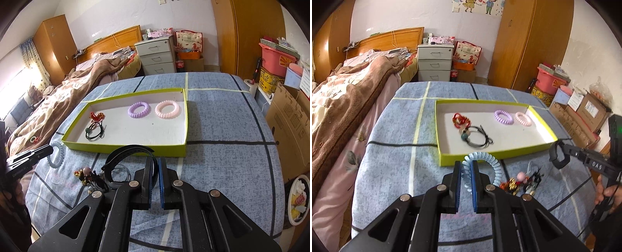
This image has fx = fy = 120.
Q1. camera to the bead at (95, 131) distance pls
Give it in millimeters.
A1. around 260 mm

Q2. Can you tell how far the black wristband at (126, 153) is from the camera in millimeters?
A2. around 133 mm

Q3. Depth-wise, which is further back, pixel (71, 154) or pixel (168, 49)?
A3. pixel (168, 49)

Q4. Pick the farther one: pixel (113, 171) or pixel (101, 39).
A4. pixel (101, 39)

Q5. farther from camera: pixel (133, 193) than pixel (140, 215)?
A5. no

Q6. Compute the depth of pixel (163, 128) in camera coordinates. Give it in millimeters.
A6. around 219 mm

